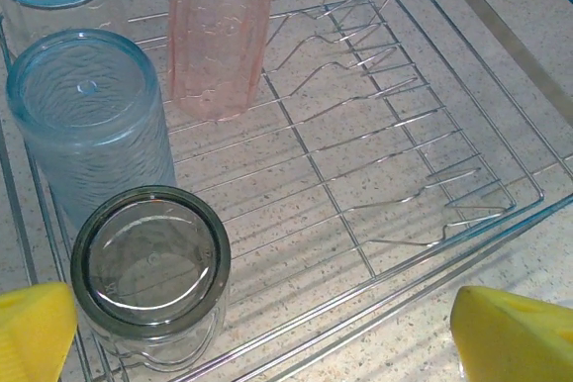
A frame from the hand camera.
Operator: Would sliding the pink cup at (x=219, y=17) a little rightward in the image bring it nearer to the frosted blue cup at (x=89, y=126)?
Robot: no
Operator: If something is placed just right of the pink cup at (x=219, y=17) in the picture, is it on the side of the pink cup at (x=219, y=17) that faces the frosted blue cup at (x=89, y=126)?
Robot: no
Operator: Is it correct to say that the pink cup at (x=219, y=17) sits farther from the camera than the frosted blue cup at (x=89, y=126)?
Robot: yes
